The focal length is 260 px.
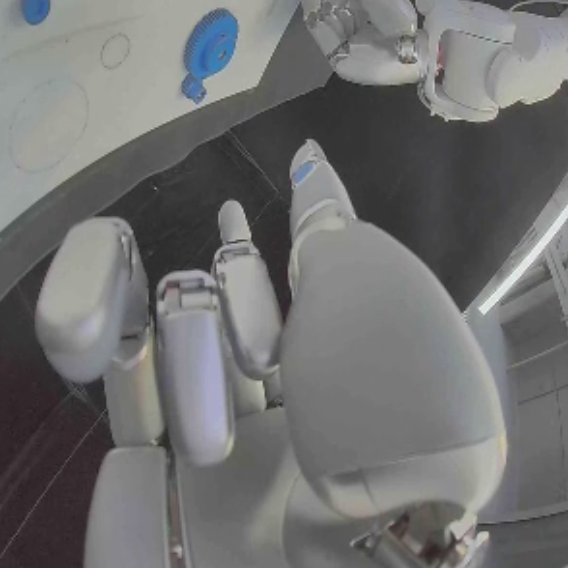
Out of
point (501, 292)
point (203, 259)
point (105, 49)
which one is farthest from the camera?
point (501, 292)

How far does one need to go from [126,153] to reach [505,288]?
8.373 ft

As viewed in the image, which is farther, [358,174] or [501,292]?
[501,292]

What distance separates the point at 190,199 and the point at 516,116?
1.301m

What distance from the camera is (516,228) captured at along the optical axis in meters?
0.889

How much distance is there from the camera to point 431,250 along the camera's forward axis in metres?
1.027

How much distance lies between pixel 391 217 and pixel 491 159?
49.4cm

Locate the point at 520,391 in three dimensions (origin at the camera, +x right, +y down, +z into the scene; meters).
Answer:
(2.396, 0.970, 1.914)

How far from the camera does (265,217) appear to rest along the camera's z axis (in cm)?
93.6

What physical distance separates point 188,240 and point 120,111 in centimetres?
63.7

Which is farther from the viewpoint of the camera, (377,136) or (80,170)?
(377,136)

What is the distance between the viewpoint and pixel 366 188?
3.260 feet

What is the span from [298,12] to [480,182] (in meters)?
0.996

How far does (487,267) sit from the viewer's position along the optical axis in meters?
0.993

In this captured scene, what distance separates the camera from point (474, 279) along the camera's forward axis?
1.031 metres

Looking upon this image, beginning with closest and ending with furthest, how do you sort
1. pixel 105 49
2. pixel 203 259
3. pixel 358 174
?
pixel 105 49 → pixel 203 259 → pixel 358 174

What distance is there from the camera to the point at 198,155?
81.3 cm

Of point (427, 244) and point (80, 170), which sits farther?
point (427, 244)

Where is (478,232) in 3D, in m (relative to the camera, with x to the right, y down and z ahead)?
(0.863, -0.167, 0.944)

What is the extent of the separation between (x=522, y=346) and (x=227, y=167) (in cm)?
295.4

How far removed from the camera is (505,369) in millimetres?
1941

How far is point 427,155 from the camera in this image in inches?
34.42

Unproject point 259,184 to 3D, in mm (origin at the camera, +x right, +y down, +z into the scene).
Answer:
(-92, -294, 934)
